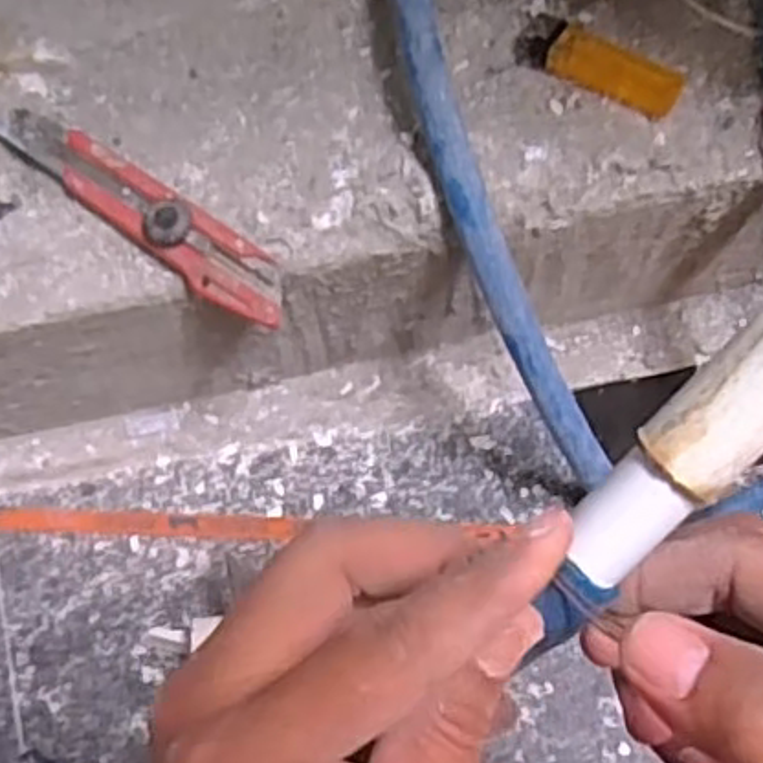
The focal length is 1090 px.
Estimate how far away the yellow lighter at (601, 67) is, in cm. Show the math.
Edge pixels: (523, 31), (676, 100)
Physical size ≈ 8.2 cm
Size in pixels = sqrt((676 - 523)^2 + (100 - 31)^2) = 168 px
Depth = focal length * physical size / size in pixels = 1090 * 8.2 / 168 = 53.2 cm
